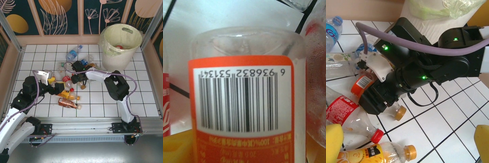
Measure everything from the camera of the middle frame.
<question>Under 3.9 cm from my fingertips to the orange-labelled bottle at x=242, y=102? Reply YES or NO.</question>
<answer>NO</answer>
